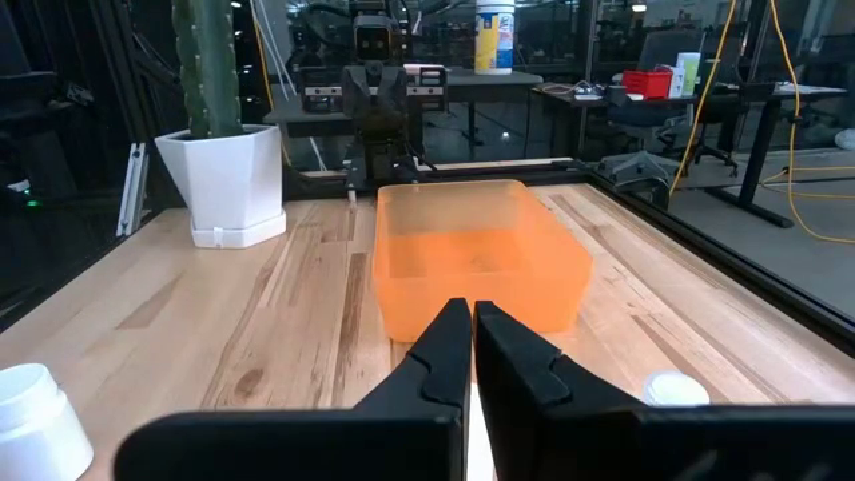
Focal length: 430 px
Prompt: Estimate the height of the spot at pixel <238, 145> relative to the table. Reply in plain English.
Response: The spot at pixel <238, 145> is 13.0 cm above the table.

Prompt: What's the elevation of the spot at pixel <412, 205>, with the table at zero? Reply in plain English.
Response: The spot at pixel <412, 205> is 3.8 cm above the table.

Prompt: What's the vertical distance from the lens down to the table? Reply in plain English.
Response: The lens's height over the table is 24.1 cm.

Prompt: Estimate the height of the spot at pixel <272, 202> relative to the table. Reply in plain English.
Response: Relative to the table, the height of the spot at pixel <272, 202> is 4.4 cm.

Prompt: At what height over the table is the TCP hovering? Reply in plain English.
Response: The tool tip's height over the table is 17.6 cm.

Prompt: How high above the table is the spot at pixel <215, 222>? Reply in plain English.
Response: The spot at pixel <215, 222> is 3.5 cm above the table.

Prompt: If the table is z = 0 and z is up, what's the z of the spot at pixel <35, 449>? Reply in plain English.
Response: Measured up from the table, the spot at pixel <35, 449> is at 4.2 cm.

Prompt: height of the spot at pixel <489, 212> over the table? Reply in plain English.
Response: Relative to the table, the height of the spot at pixel <489, 212> is 2.3 cm.

